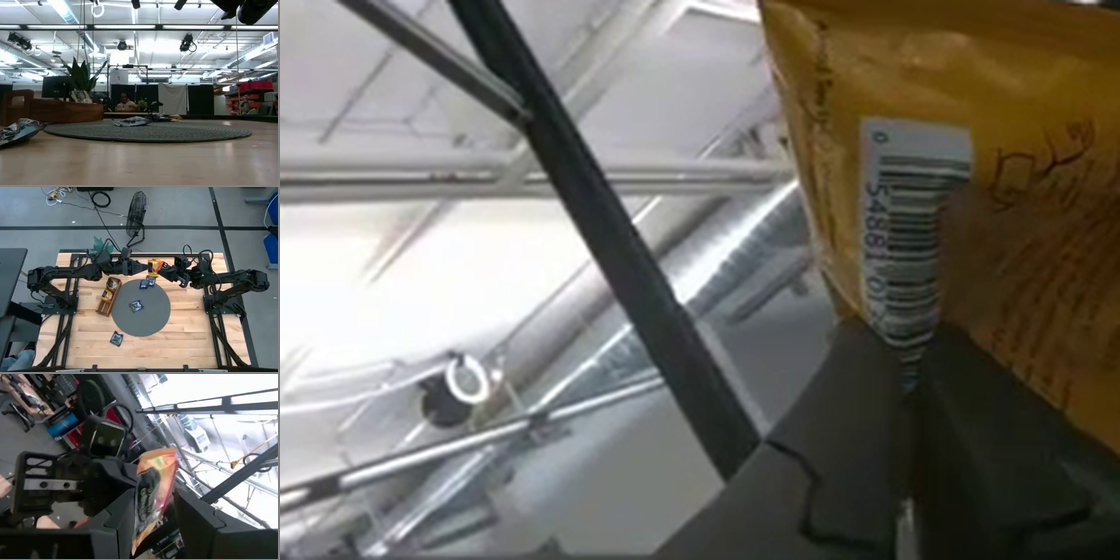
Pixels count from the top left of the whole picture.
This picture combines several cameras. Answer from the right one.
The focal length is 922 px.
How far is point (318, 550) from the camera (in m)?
4.132
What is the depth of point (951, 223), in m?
0.107
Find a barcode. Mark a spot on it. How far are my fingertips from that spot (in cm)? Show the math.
Where the fingertips would meet: at (893, 364), depth ≈ 10.9 cm
Barcode: at (902, 305), depth ≈ 10.3 cm
Forward = object depth - fingertip depth = 10.3 - 10.9 = -0.6 cm
Right of the fingertips ≈ 0.1 cm
Down from the fingertips ≈ -0.8 cm
Total distance = √(forward² + right² + down²) = √((-0.6)² + 0.1² + (-0.8)²) = 1.0 cm
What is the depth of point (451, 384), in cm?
437.1
